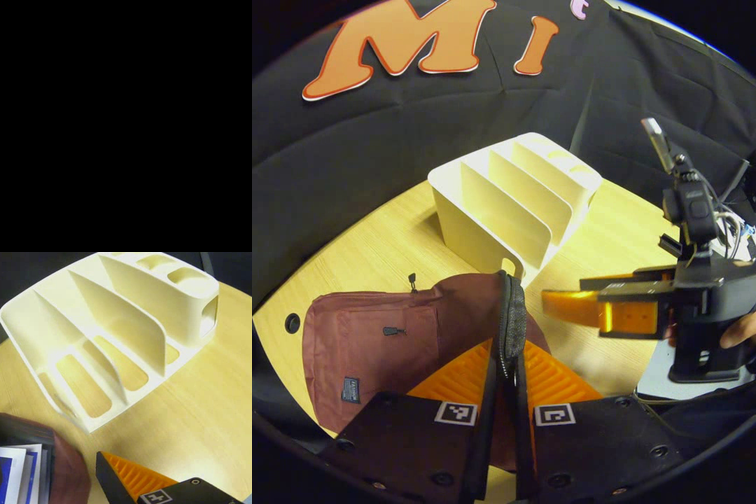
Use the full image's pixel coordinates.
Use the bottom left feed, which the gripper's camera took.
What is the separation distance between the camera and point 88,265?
1.016ft

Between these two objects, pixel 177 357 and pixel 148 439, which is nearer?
pixel 148 439

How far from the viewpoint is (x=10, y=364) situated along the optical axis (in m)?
0.426

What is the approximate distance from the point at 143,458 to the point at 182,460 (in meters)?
0.068

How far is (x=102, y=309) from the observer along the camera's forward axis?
0.339m

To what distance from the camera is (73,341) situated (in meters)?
0.397

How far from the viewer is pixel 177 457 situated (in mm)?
274

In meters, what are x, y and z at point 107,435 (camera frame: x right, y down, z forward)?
(-0.026, 0.108, 0.300)

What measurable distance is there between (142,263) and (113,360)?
0.233m

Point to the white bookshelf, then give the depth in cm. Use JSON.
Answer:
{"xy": [114, 336], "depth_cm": 40.3}

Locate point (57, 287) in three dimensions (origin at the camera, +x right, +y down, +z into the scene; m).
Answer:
(-0.111, -0.196, 0.298)

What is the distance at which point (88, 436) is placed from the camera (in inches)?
11.91

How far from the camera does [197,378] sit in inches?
13.23

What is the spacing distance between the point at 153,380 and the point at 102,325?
18.1cm

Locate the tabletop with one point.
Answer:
[206,400]

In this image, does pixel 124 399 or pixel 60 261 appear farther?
pixel 60 261

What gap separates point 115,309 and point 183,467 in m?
0.304

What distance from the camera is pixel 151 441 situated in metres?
0.293

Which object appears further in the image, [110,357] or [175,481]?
[110,357]
